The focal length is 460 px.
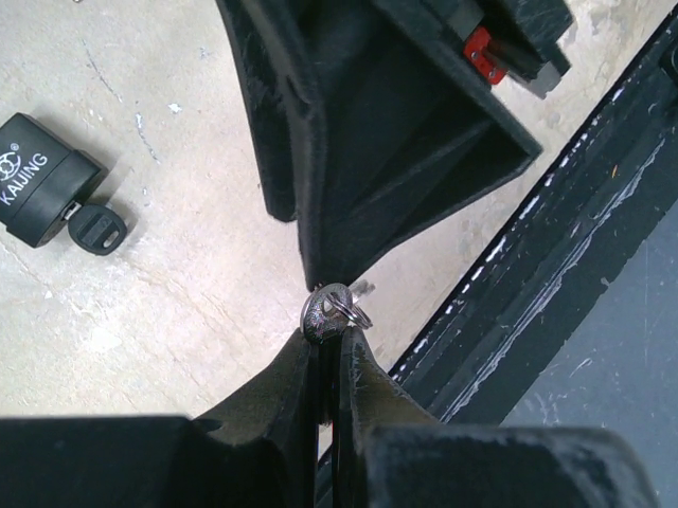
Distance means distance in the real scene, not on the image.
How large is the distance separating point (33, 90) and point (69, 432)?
28.6cm

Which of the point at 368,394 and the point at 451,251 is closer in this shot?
the point at 368,394

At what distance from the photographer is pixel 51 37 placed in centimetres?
25.2

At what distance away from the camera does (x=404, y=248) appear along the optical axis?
1.091ft

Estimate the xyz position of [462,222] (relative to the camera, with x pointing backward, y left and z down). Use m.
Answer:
(-0.341, -0.093, -0.024)

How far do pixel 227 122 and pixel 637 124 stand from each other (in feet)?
1.059

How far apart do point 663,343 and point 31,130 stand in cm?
51.8

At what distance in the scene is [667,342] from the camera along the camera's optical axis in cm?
41.4

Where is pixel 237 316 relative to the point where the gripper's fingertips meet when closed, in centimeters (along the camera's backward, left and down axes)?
(-16.2, 6.6, 1.6)

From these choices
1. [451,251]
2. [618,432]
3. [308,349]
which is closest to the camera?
[308,349]

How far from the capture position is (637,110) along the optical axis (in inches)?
14.12

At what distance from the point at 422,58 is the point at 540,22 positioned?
2.7cm

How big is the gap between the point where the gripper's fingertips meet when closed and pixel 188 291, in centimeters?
17.8

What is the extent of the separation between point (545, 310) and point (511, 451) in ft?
1.228

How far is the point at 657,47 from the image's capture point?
0.351 metres

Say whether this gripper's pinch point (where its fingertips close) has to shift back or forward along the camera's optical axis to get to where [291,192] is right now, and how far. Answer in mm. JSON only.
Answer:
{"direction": "forward", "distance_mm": 19}

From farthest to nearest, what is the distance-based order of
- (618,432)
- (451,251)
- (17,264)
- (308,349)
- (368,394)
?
(618,432), (451,251), (17,264), (308,349), (368,394)

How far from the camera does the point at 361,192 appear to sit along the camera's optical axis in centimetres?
12.2

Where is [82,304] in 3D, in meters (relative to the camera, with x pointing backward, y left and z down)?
(-0.283, 0.158, 0.031)

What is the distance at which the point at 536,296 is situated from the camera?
1.200 feet

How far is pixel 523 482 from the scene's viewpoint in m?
0.030

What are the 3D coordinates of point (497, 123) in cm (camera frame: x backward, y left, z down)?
(-10.7, -3.8, -3.1)

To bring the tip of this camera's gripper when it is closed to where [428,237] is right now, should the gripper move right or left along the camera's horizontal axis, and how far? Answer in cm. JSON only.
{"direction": "right", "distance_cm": 6.9}

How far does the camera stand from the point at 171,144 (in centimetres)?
27.9

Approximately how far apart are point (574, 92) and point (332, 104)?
32.2 centimetres

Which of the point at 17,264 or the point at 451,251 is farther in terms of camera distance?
the point at 451,251

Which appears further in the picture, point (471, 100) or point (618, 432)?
point (618, 432)
